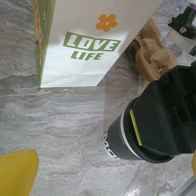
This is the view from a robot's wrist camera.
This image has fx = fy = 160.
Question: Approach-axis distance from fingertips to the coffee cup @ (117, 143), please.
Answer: Something like 11 cm.

